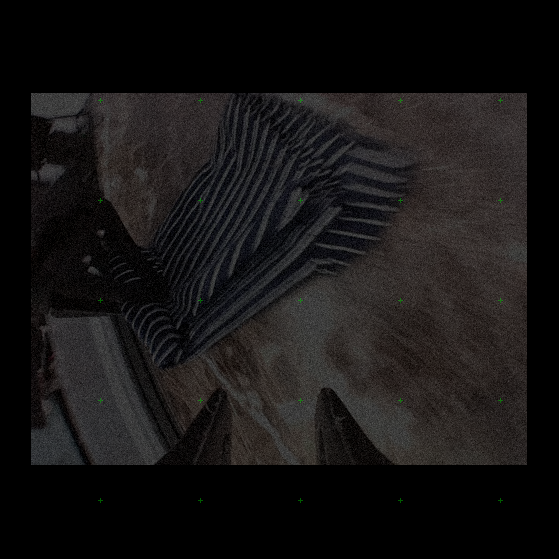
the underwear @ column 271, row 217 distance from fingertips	9 cm
